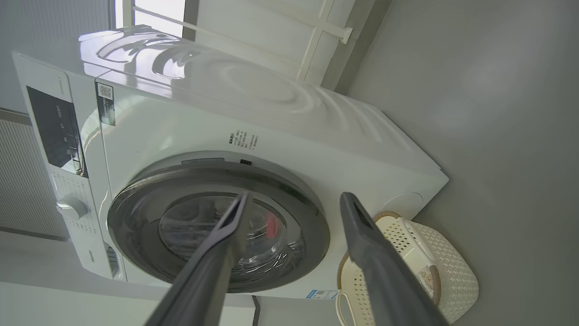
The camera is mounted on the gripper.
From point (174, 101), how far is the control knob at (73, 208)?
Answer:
33.9 cm
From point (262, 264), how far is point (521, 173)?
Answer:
58.9 cm
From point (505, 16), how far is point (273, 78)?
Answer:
53.4 cm
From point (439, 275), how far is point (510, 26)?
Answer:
51.1 cm
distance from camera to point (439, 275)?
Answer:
32.8 cm
